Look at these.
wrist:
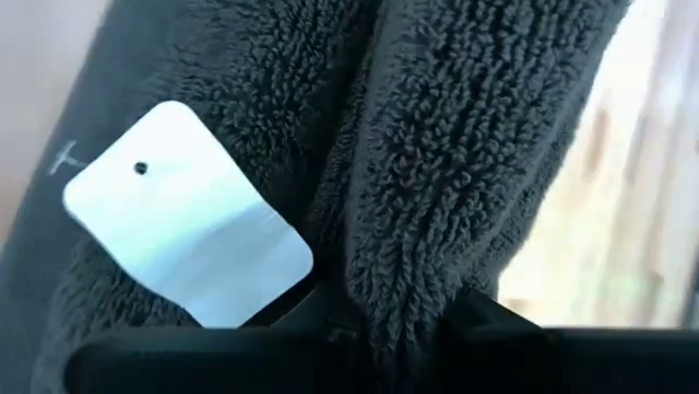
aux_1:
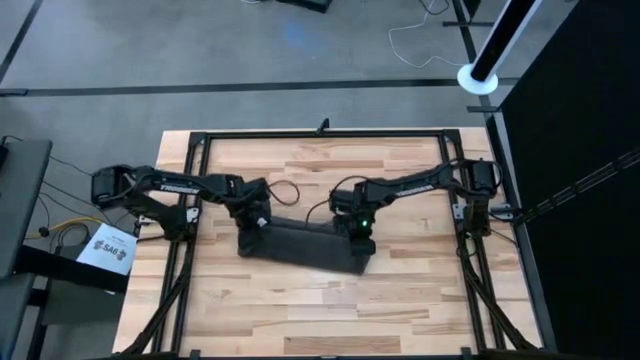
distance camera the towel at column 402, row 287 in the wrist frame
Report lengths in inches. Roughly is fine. 3 in
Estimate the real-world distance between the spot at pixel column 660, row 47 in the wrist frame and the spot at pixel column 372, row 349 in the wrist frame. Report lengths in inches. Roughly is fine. 9 in
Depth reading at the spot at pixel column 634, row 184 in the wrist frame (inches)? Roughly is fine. 8 in
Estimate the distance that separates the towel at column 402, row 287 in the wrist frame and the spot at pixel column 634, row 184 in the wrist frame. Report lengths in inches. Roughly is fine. 8 in
